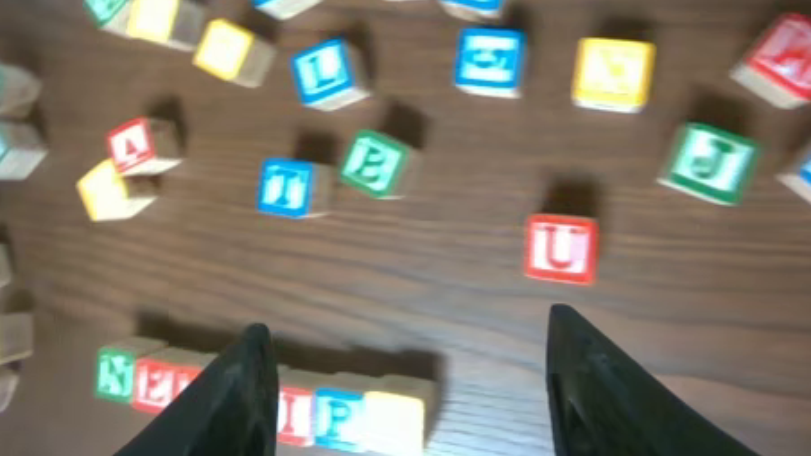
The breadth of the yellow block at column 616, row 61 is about 3 cm.
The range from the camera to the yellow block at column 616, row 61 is 28 cm.
